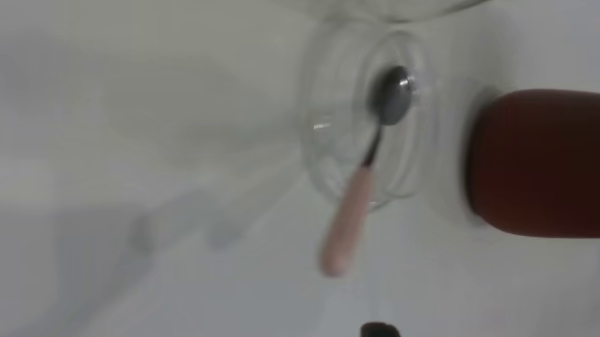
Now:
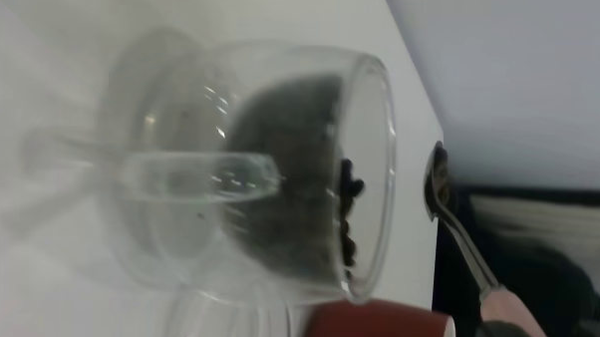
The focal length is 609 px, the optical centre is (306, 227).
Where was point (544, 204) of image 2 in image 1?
out of view
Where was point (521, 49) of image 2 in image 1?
out of view
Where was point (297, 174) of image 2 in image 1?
out of view
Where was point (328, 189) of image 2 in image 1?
out of view
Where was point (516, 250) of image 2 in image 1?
out of view
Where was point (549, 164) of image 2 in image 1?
out of view
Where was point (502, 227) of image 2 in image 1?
out of view
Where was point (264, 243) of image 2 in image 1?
out of view
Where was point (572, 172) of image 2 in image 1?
out of view
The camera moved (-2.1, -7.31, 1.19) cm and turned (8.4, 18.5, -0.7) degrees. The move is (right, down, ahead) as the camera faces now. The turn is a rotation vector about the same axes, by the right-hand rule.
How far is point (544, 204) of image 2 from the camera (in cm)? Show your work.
Same point in image 1: out of view, so can't triangulate
Depth by eye ≈ 133.9 cm
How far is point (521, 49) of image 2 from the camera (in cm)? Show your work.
Same point in image 1: out of view, so can't triangulate
Depth by eye ≈ 67.6 cm
